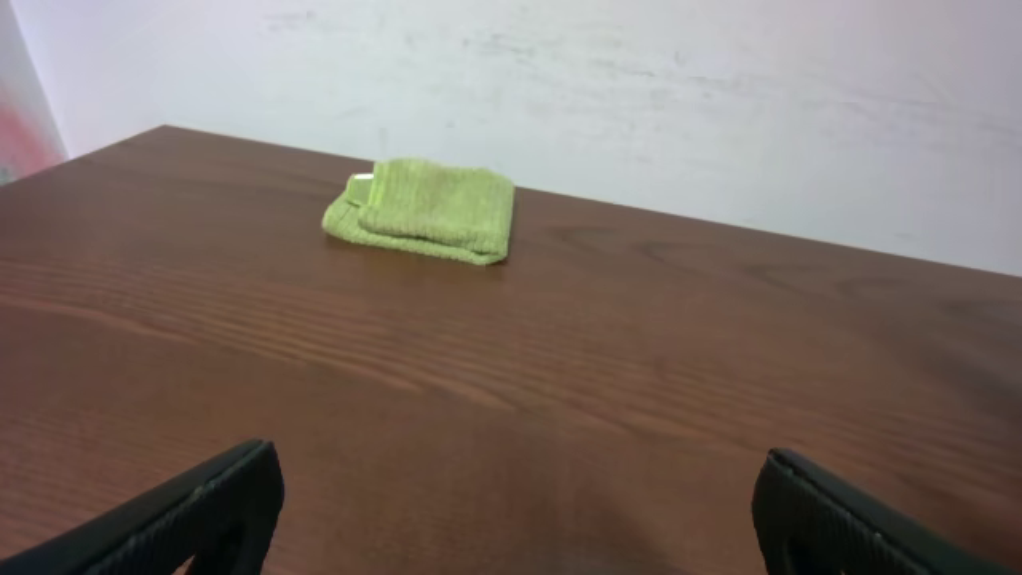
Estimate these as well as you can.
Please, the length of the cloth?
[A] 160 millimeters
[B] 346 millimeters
A

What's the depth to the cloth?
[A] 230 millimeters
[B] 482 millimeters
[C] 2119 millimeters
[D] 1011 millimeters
B

